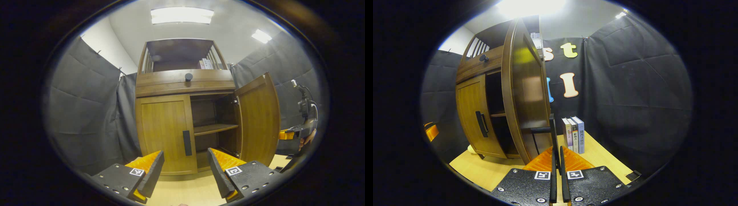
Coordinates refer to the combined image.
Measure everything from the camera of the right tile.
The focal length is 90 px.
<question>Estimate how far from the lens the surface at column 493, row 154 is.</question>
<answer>about 37.4 centimetres</answer>
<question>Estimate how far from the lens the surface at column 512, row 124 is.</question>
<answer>about 10.0 centimetres</answer>
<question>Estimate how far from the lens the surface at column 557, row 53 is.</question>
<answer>about 106.0 centimetres</answer>
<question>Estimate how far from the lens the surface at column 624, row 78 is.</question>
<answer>about 51.6 centimetres</answer>
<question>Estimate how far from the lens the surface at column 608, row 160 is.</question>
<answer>about 39.4 centimetres</answer>
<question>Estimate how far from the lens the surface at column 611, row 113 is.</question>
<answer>about 67.9 centimetres</answer>
